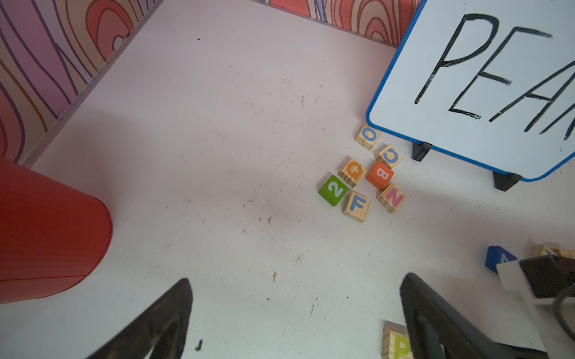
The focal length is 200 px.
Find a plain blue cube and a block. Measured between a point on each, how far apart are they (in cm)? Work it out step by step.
Plain blue cube: pixel (498, 256), depth ~ 28.2 cm
Block: pixel (334, 190), depth ~ 28.1 cm
Offset in the image plane ~ 24.6 cm
Depth offset = 28.2 - 28.1 = 0.1 cm
Total distance = sqrt(offset in the image plane**2 + depth offset**2) = sqrt(24.6**2 + 0.1**2) = 24.6 cm
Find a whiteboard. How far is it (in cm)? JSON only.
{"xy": [476, 91], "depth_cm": 27.3}
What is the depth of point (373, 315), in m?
0.246
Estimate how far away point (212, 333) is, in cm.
21.7
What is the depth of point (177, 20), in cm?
37.8
